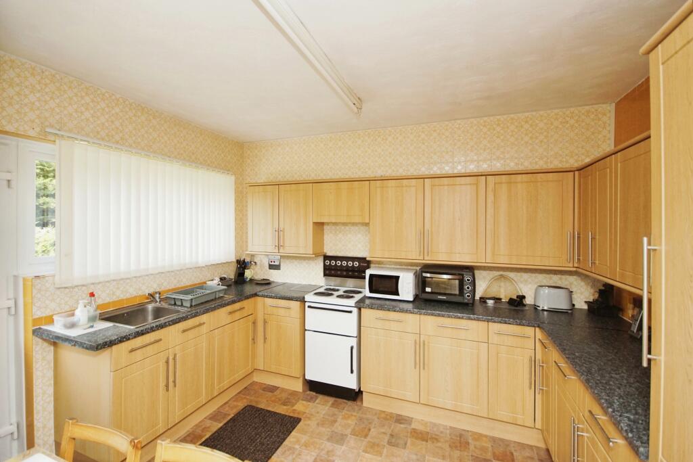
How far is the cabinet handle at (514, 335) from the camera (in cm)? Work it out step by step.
Edges: (493, 332), (531, 336)
True size ≈ 27.6 cm
Size in pixels = √((531 − 493)² + (336 − 332)²) = 38 px
Focal length ≈ 310 px
Distance = focal length × true size ÷ size in pixels = 310 × 27.6 ÷ 38 = 225.2 cm
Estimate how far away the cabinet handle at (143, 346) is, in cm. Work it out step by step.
Edges: (128, 351), (162, 339)
True size ≈ 22.8 cm
Size in pixels = √((162 − 128)² + (351 − 339)²) = 36 px
Distance = focal length × true size ÷ size in pixels = 310 × 22.8 ÷ 36 = 196.3 cm
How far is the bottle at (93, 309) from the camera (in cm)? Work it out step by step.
Edges: (93, 291), (93, 327)
True size ≈ 23.9 cm
Size in pixels = 327 − 291 = 36 px
Distance = focal length × true size ÷ size in pixels = 310 × 23.9 ÷ 36 = 205.8 cm
